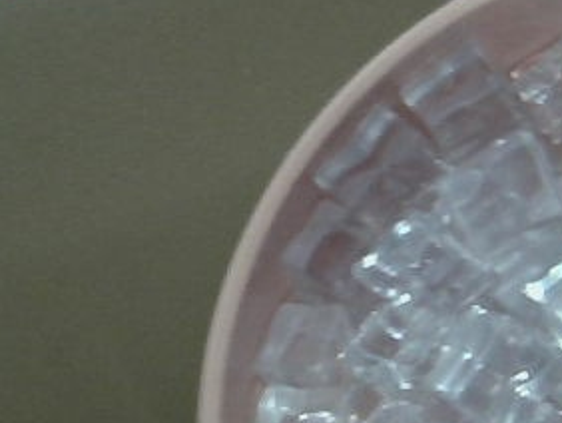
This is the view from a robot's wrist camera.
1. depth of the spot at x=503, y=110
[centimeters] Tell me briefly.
Relative to the camera, the spot at x=503, y=110 sits at a depth of 22.7 centimeters.
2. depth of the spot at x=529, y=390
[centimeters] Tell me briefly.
Relative to the camera, the spot at x=529, y=390 sits at a depth of 22.9 centimeters.
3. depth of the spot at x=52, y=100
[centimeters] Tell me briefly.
Relative to the camera, the spot at x=52, y=100 sits at a depth of 26.9 centimeters.
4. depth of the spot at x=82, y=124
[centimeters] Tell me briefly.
Relative to the camera, the spot at x=82, y=124 sits at a depth of 27.0 centimeters.
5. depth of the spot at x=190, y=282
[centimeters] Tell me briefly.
Relative to the camera, the spot at x=190, y=282 sits at a depth of 27.7 centimeters.
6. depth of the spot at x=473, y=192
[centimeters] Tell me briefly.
Relative to the camera, the spot at x=473, y=192 sits at a depth of 21.9 centimeters.
